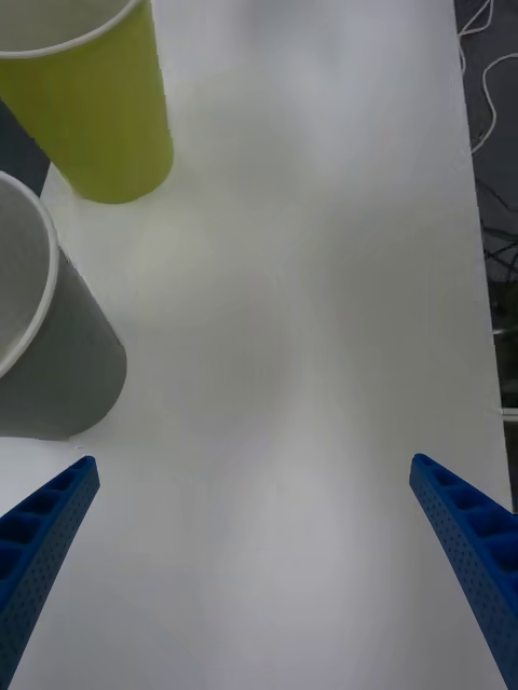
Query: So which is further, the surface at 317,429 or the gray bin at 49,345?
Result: the surface at 317,429
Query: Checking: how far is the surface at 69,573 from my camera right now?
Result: 434mm
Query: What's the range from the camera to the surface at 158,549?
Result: 439mm
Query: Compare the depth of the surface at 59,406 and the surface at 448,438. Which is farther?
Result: the surface at 448,438
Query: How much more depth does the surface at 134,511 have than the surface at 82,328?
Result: 101mm
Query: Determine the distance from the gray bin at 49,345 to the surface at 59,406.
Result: 100mm
